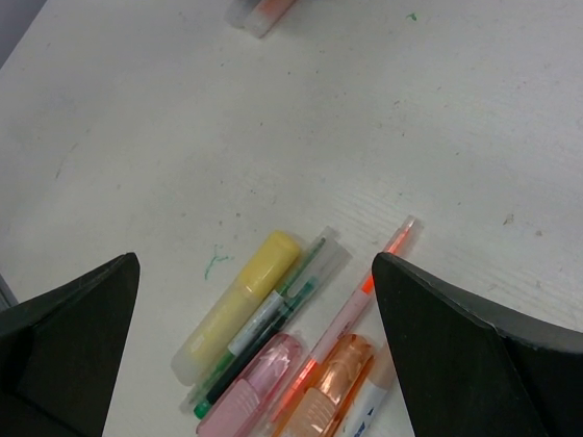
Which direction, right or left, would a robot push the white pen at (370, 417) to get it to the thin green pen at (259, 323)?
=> left
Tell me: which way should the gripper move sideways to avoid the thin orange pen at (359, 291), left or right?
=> left
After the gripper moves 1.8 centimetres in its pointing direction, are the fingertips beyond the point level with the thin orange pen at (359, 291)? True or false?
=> false
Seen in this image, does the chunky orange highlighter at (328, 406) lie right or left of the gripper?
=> right
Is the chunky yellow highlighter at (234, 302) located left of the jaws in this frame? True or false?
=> true
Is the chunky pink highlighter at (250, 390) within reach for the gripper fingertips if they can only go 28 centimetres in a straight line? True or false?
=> true
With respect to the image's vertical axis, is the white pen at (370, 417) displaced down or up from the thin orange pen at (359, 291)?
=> down
